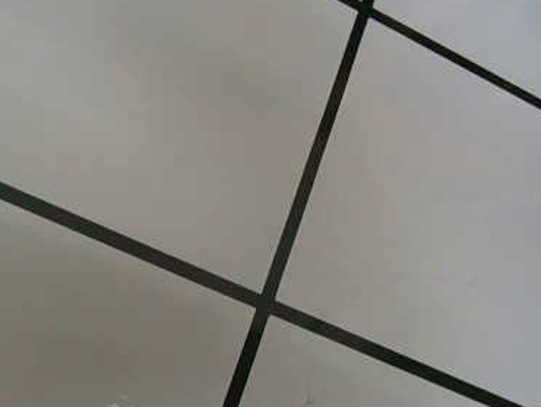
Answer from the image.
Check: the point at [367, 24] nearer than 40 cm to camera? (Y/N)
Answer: Y.
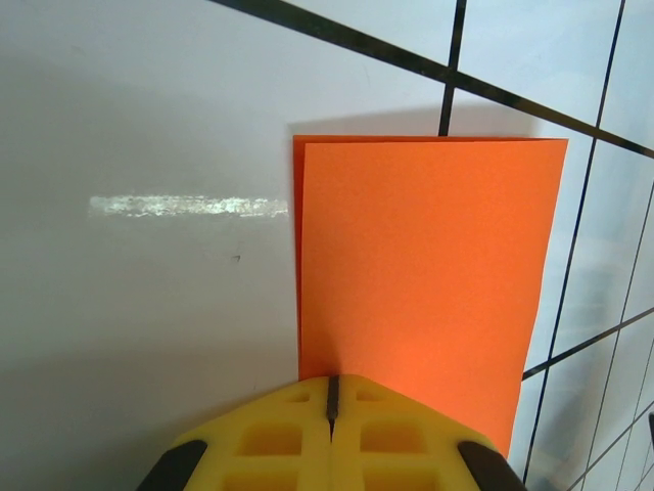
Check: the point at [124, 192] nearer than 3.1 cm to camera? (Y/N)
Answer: N.
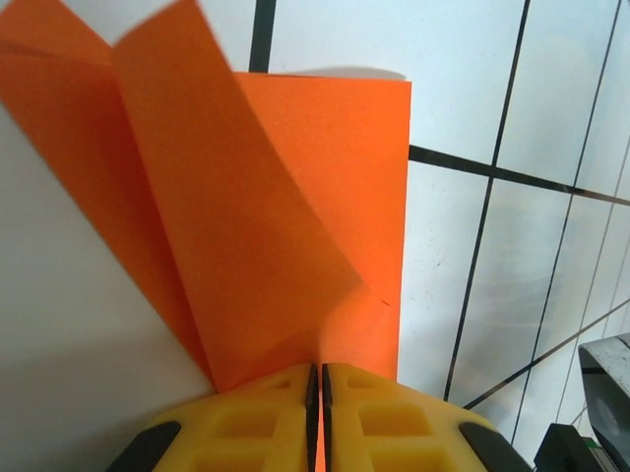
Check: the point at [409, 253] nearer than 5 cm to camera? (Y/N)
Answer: N.
